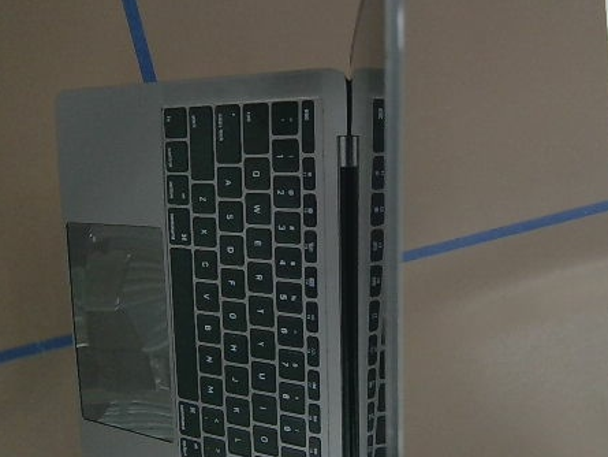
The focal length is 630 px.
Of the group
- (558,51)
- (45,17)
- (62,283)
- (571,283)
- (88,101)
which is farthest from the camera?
(571,283)

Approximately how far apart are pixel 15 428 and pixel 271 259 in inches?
15.40

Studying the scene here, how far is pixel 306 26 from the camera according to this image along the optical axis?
0.511 m

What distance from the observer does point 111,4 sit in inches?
19.18

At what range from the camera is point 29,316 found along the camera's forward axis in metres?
0.521

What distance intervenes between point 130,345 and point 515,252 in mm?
398

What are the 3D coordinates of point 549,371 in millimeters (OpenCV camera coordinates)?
(244, 142, 611)

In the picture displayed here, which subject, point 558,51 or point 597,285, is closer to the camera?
point 558,51

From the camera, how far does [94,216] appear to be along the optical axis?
1.005ft

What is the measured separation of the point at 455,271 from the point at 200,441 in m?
0.348

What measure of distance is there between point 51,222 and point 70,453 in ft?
0.655

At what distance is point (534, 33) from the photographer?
1.803ft

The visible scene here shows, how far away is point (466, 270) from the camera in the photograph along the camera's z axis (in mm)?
577

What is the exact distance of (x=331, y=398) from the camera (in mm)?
243

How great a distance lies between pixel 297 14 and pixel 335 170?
0.310 meters

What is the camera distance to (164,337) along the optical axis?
0.292 metres

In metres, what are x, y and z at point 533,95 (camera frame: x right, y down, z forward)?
(0.205, -0.119, 0.559)

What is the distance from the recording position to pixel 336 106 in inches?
9.22

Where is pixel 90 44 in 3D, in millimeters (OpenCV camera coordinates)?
(-159, -137, 490)

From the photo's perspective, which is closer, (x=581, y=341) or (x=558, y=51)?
(x=558, y=51)

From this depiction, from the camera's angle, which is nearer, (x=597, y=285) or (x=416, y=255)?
(x=416, y=255)

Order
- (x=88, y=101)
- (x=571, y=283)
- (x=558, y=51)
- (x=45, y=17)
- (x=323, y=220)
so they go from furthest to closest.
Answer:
(x=571, y=283), (x=558, y=51), (x=45, y=17), (x=88, y=101), (x=323, y=220)
